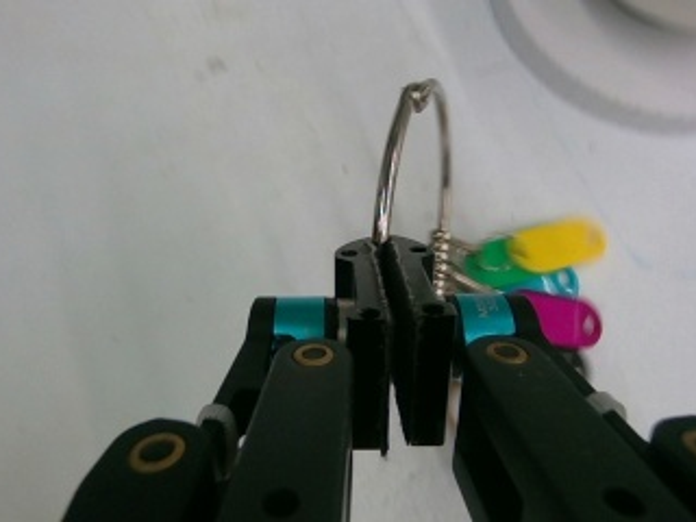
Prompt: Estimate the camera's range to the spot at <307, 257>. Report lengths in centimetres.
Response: It's roughly 21.2 cm from the lens.

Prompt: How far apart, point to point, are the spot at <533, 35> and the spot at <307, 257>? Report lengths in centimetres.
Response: Somewhere around 15.2 cm.

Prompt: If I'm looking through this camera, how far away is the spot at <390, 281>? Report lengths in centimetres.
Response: Around 11.4 cm.

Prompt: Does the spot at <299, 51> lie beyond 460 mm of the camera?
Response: nope

